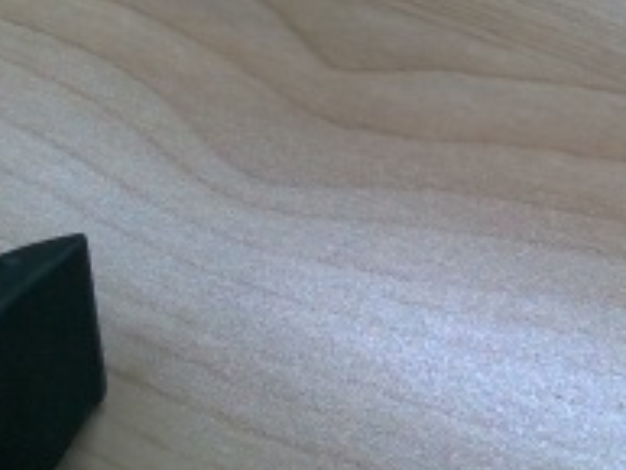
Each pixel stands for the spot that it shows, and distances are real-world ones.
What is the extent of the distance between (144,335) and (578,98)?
101 millimetres

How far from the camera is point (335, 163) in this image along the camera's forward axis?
14.4 cm

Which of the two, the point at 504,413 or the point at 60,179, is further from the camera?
the point at 60,179

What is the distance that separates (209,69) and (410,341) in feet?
0.24

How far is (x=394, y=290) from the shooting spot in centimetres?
13.2

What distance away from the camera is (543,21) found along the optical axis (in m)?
0.16

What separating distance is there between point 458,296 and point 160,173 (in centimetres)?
6.4

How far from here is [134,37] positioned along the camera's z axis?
0.16 m

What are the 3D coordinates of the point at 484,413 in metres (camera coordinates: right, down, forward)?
(0.030, 0.031, 0.121)

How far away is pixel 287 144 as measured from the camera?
14.6cm

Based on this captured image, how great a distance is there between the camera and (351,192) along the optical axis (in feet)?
0.46

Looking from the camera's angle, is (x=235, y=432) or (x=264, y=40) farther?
(x=264, y=40)

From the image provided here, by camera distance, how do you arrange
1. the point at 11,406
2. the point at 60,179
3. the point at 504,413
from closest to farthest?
the point at 11,406 → the point at 504,413 → the point at 60,179

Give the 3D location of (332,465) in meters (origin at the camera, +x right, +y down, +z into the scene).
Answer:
(0.004, 0.039, 0.120)

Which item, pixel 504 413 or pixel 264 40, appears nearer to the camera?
pixel 504 413

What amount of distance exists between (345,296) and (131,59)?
7.2 cm

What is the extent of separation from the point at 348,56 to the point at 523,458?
89mm

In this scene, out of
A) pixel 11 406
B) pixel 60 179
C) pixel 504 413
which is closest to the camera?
pixel 11 406

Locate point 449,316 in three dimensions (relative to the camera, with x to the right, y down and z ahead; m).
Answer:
(0.025, 0.015, 0.129)

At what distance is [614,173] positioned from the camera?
139 mm

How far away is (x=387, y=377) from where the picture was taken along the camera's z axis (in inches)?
4.94

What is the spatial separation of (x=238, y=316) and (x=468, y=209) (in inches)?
1.93

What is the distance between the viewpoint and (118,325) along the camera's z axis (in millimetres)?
131
